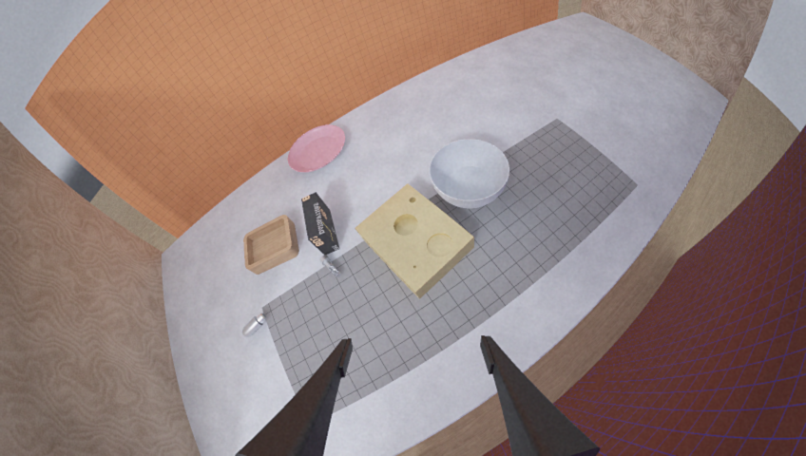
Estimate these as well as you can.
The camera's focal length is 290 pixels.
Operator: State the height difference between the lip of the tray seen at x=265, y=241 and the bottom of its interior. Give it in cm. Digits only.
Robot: 2
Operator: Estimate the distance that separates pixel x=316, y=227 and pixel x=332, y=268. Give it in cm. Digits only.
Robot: 7
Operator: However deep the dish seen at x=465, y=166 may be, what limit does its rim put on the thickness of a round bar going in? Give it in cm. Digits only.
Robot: 12
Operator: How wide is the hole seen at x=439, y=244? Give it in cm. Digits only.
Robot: 4
